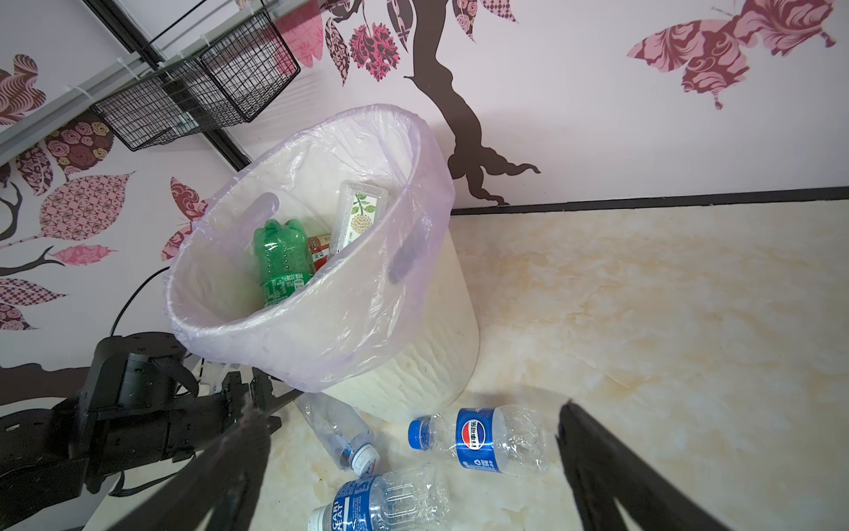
**Down or up: in the picture, where is the green bottle compared with the white cap near (364,463)?**
up

**Assess: does a 20 inches forward motion of the gripper leave the fingertips short of the green bottle? True or false?**
False

**Is the claw currently positioned right of the white cap near (364,463)? True or false?**
True

**In the camera image, which side of the green bottle is the gripper on: left or right?**
right

